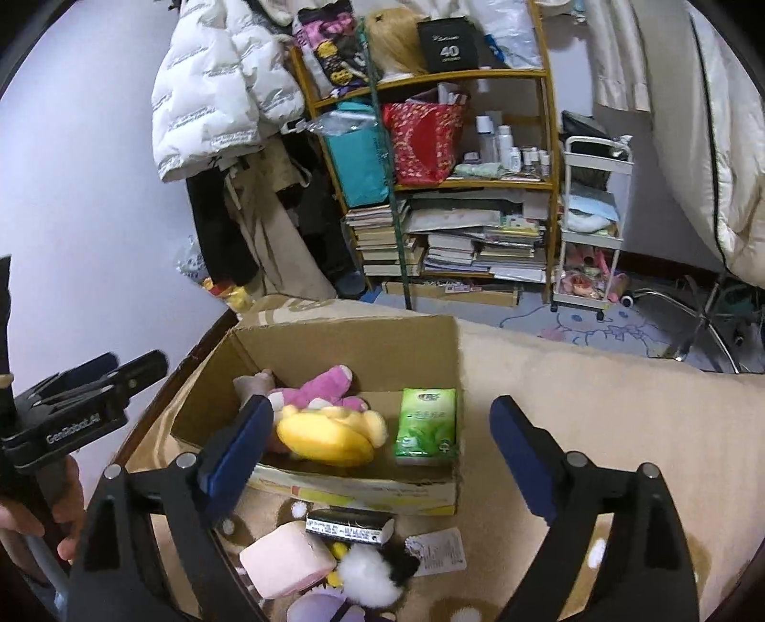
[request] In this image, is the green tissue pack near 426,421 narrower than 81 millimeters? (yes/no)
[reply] yes
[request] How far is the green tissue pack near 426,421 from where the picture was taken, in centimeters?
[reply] Relative to the camera, the green tissue pack near 426,421 sits at a depth of 25.7 centimeters.
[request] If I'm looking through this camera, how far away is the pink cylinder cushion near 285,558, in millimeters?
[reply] The pink cylinder cushion near 285,558 appears at a camera distance of 170 millimeters.
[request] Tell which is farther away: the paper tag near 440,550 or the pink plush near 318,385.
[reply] Between the pink plush near 318,385 and the paper tag near 440,550, the one that lies farther from the camera is the pink plush.
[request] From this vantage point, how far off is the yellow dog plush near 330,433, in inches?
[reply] The distance from the camera to the yellow dog plush near 330,433 is 7.8 inches.
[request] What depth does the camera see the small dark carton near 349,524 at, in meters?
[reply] The small dark carton near 349,524 is at a depth of 0.189 meters.
